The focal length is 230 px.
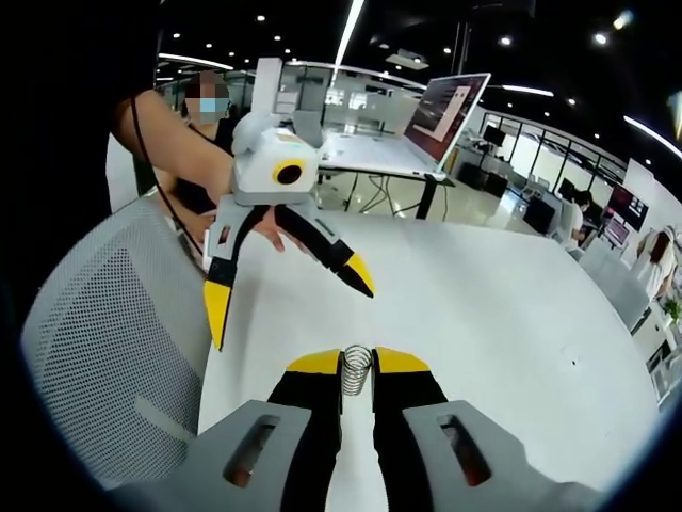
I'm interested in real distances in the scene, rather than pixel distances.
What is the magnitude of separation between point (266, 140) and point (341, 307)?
0.747 ft

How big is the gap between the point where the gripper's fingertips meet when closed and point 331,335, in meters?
0.147

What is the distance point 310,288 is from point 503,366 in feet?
1.028

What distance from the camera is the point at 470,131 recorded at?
14.585 ft

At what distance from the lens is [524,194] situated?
4017mm

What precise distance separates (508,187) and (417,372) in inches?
233.56

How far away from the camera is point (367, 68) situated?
4.112 metres

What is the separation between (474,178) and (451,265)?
15.953 ft

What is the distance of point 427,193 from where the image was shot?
65.7 centimetres

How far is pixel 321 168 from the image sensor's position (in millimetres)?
397

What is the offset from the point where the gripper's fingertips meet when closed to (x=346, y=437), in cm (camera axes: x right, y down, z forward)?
(-0.8, 11.6, 3.8)

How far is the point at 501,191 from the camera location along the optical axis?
13.656ft

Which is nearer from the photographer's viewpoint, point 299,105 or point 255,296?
point 255,296

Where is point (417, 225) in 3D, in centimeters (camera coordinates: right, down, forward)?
(16.6, -6.7, 54.6)

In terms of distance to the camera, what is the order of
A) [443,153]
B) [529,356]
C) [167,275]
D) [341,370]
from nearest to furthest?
[341,370] → [167,275] → [529,356] → [443,153]

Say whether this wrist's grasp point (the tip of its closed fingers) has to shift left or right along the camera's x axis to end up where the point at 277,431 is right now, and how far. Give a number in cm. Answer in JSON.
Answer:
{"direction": "left", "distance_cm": 2.4}

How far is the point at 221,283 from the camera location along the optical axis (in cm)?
14.6

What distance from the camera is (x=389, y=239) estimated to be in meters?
0.470

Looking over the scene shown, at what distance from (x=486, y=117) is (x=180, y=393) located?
6.875m

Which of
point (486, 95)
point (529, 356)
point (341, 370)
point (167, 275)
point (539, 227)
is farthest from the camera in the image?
point (486, 95)

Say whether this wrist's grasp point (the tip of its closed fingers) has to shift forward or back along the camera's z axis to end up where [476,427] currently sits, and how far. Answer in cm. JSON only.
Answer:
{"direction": "back", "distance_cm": 8.4}

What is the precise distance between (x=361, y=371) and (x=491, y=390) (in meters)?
0.233

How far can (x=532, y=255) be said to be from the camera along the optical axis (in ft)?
1.800

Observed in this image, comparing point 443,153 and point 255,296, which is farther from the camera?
point 443,153

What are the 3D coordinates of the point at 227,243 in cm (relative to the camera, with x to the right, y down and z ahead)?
(-10.0, -0.7, 16.5)

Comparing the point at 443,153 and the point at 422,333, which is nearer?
the point at 422,333

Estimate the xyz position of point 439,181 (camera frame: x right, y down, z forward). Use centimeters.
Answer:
(18.0, -14.3, 41.9)
